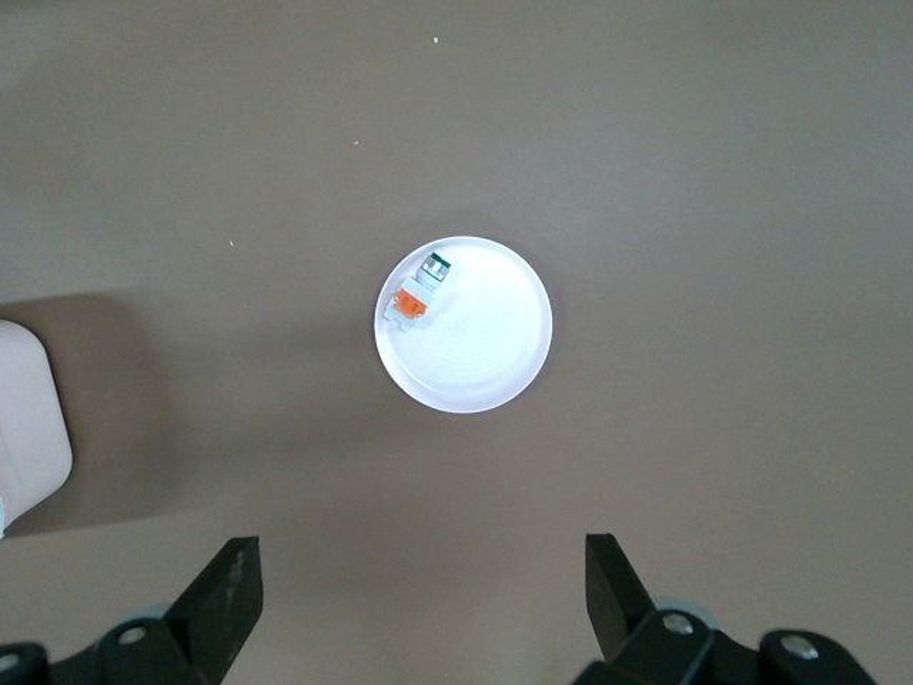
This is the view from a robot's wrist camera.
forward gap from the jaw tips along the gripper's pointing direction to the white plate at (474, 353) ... 43 centimetres.
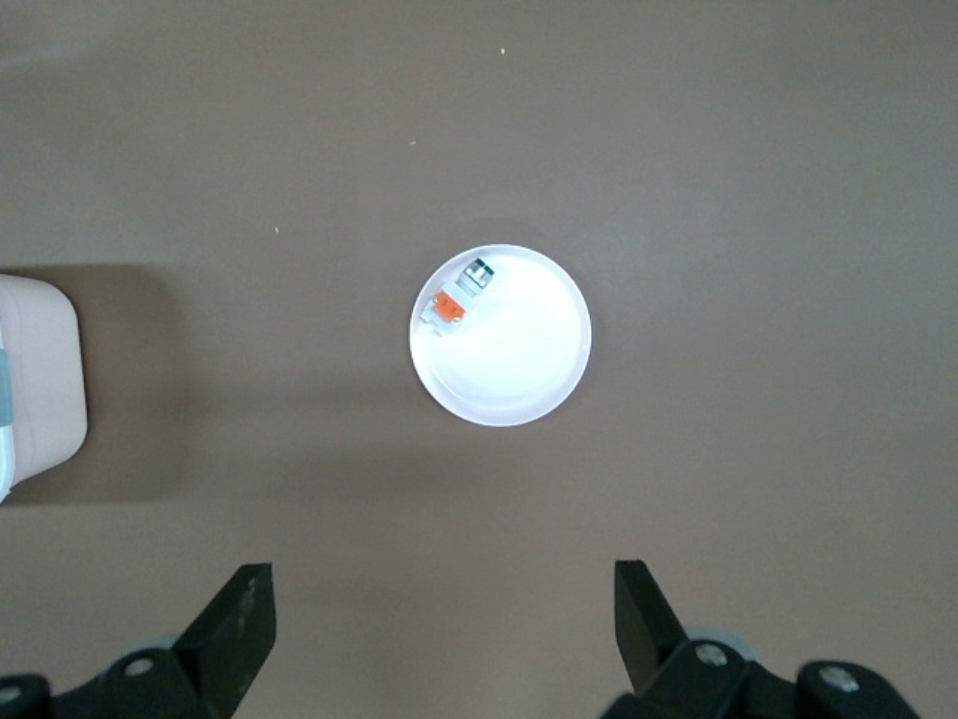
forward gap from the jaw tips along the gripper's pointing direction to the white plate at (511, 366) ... 45 centimetres.
